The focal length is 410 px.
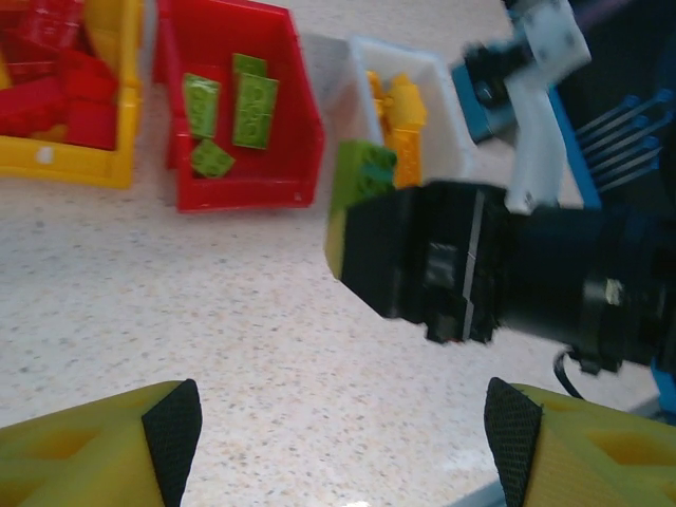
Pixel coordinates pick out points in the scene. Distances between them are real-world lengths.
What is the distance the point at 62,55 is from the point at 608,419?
392mm

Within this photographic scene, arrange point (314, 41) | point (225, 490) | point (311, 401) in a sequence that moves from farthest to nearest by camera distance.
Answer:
point (314, 41) → point (311, 401) → point (225, 490)

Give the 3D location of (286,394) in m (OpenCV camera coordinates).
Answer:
(-0.043, 0.119, 0.344)

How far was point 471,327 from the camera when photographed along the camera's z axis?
15.6cm

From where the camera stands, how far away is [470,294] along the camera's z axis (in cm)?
15.0

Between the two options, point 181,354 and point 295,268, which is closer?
point 181,354

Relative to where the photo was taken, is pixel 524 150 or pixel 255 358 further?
pixel 255 358

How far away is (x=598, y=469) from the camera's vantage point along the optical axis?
0.056 m

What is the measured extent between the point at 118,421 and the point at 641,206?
77.7 centimetres

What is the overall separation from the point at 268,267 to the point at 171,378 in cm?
12.2

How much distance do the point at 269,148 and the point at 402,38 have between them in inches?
12.10

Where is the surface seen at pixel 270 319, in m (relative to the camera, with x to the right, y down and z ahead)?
(-0.059, 0.058, 0.359)

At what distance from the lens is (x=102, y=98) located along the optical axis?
0.317 metres

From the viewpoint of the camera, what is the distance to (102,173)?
0.303m

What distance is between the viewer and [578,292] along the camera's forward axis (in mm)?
144

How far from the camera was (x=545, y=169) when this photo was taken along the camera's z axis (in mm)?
162

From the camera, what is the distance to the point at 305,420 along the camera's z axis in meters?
0.344
